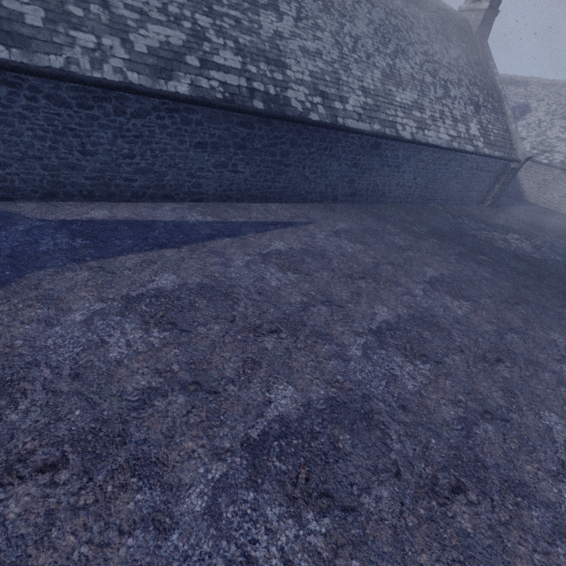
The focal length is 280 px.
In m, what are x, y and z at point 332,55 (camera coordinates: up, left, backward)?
(8.28, -1.78, -10.29)

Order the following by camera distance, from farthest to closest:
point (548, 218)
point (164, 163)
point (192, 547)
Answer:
1. point (548, 218)
2. point (164, 163)
3. point (192, 547)

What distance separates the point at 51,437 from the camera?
313cm

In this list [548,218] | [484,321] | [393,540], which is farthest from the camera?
[548,218]

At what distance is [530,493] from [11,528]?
19.2 feet

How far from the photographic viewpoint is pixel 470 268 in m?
9.45

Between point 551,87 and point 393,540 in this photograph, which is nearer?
point 393,540

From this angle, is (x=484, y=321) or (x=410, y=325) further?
(x=484, y=321)

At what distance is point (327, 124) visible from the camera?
31.3 ft

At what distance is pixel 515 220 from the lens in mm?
16688

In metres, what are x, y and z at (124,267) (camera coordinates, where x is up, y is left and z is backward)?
(0.31, 3.22, -5.74)

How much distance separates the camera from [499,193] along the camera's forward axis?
58.9 feet

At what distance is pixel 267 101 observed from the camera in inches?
332

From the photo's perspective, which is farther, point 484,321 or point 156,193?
point 156,193

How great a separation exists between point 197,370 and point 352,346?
9.14ft

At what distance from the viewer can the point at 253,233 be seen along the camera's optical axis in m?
8.17

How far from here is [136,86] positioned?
21.6 feet

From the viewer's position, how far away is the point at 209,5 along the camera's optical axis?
8.11 metres

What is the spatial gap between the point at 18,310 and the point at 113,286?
1.34m

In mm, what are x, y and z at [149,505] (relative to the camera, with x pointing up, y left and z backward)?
(-2227, 1342, -2834)

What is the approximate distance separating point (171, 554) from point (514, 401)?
224 inches

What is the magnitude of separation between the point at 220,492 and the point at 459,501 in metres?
2.90

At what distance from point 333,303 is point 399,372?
1921mm
